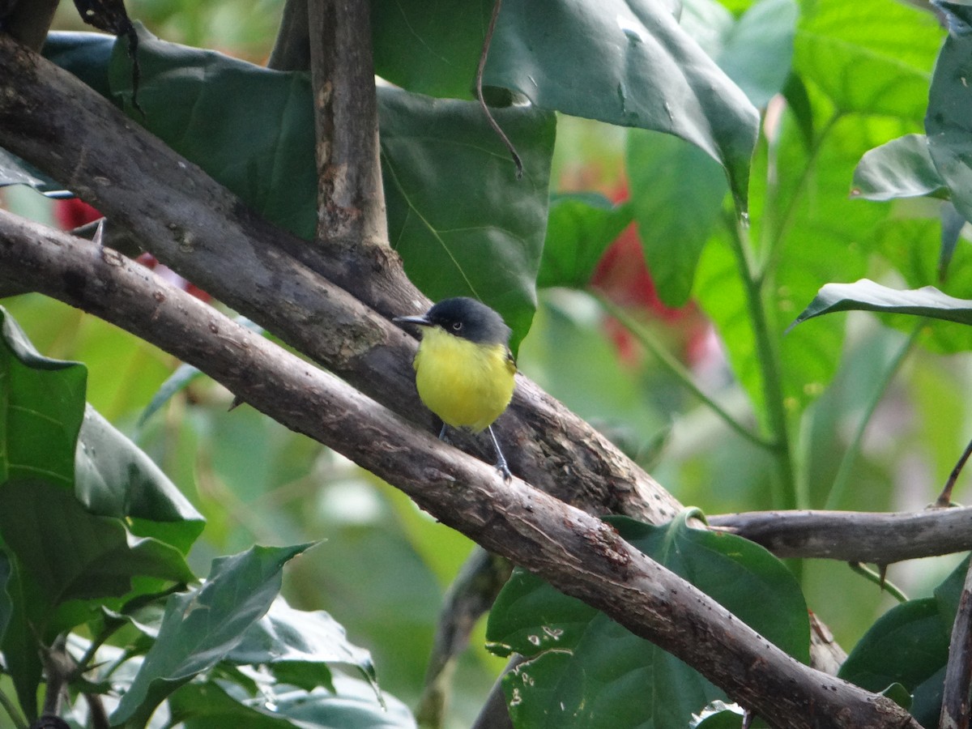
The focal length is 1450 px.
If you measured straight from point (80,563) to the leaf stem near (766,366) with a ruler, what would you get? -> approximately 0.285 metres
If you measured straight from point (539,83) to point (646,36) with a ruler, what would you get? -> approximately 0.039 metres
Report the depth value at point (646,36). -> approximately 0.428 metres
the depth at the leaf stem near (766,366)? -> approximately 0.593 metres
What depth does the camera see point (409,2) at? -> approximately 0.436 metres
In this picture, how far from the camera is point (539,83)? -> approximately 0.415 metres
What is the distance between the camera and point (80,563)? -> approximately 0.456 metres
